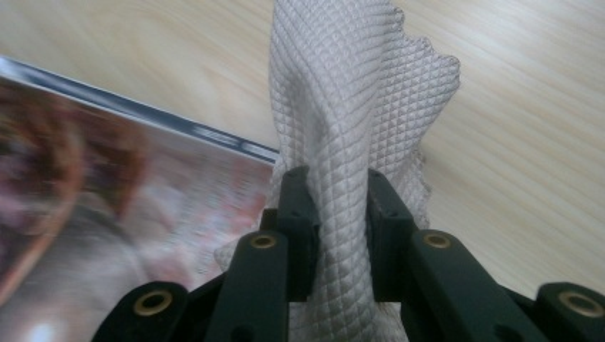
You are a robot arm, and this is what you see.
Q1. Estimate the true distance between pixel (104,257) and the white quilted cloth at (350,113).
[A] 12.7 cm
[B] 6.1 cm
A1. [A]

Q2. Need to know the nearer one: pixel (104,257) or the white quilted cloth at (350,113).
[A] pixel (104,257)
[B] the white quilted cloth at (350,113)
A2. [B]

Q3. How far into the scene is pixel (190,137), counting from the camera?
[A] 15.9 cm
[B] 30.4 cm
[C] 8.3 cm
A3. [A]

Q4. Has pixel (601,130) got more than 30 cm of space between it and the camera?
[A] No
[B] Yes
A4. [A]

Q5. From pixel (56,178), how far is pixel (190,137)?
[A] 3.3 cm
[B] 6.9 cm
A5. [B]

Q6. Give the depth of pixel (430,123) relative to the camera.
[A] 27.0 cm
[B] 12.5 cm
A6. [B]

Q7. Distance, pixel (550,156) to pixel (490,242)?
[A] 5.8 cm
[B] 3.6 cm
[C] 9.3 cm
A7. [A]

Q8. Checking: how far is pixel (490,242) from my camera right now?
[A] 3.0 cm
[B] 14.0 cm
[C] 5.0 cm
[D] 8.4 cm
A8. [B]

